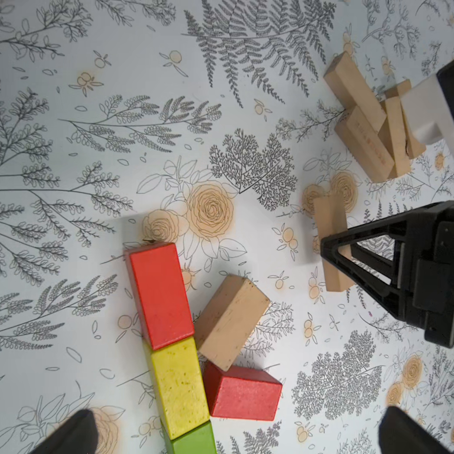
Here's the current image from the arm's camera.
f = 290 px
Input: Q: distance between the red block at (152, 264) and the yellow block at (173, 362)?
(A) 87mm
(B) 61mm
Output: B
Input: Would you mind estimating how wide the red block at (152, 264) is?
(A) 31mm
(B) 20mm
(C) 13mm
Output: A
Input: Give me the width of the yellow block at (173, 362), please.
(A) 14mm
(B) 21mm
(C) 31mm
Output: C
